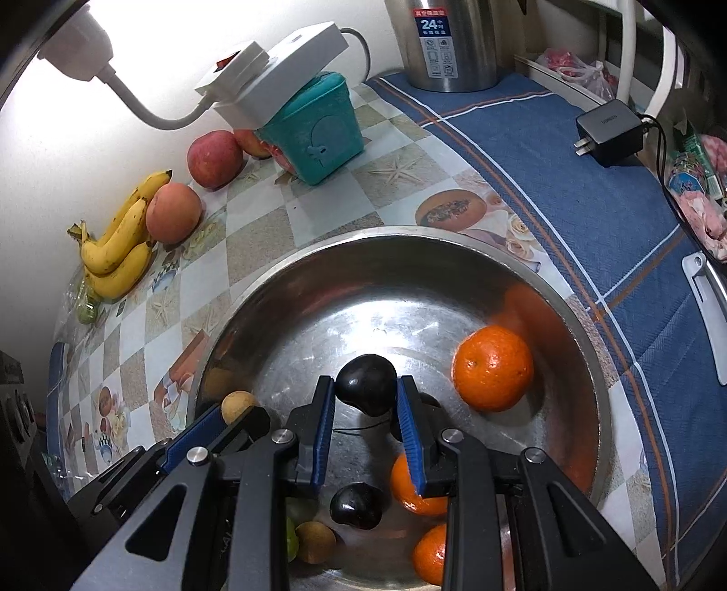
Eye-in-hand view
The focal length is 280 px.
### Please report the distance between the lens and point <523, 274>. I need it in cm. Round it.
It's about 12 cm away.

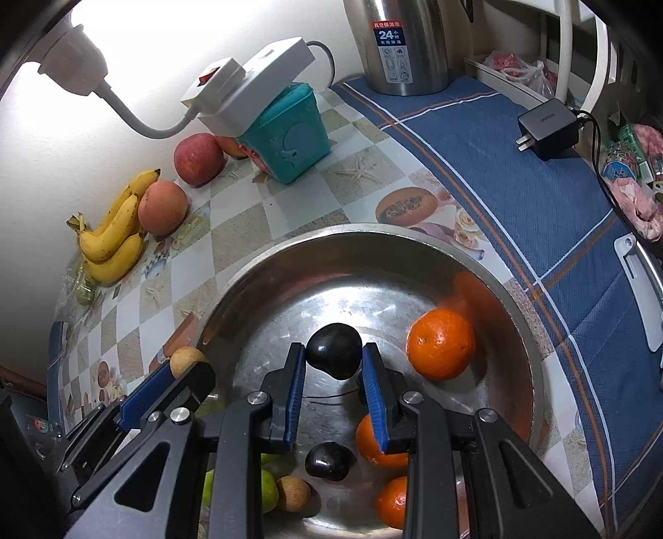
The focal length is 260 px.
### Please report the distance between the lens and point <262, 368>. I need it in cm. Round it.
It's about 18 cm away.

